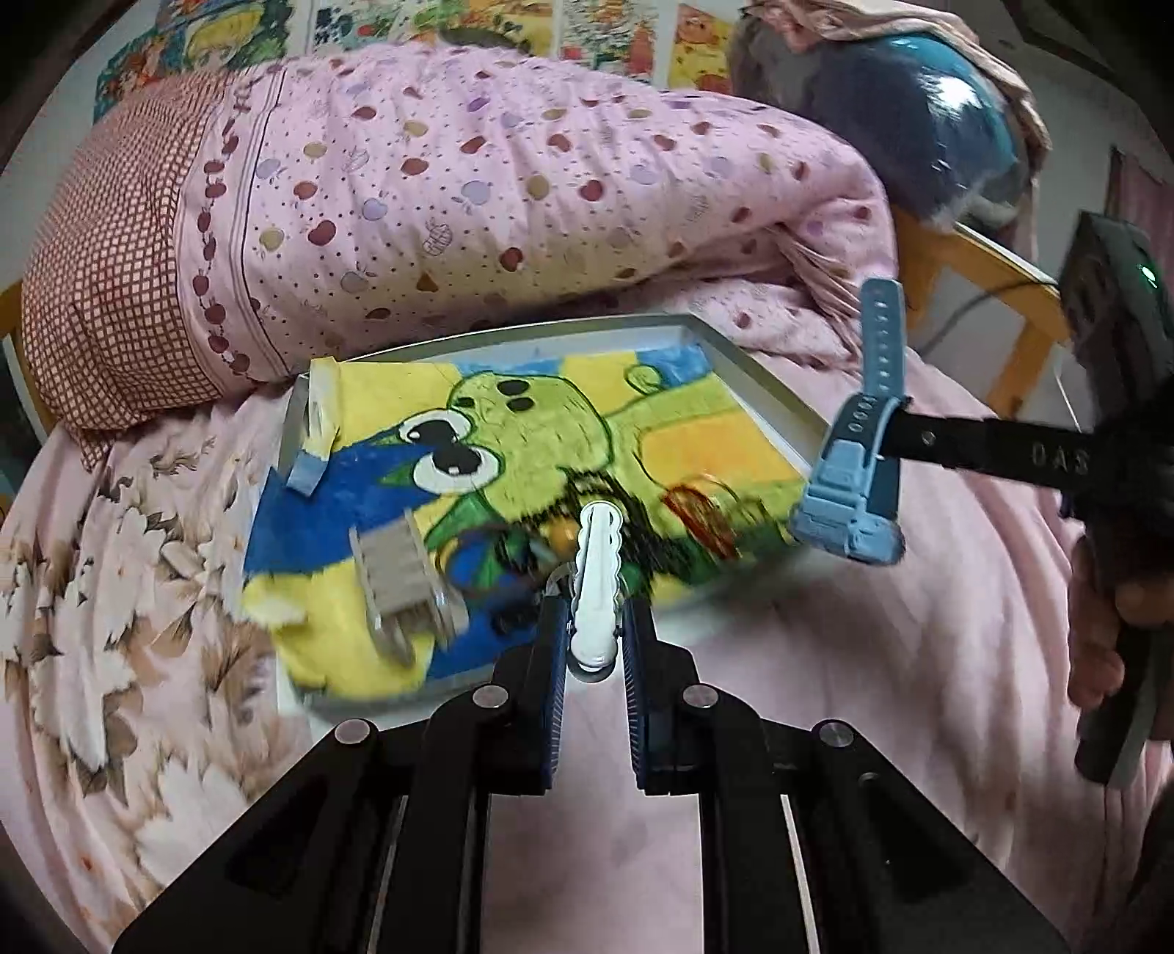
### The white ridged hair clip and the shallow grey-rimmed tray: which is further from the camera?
the shallow grey-rimmed tray

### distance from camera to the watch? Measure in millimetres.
134 mm

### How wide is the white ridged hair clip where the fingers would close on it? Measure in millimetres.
13 mm

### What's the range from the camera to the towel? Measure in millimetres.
317 mm

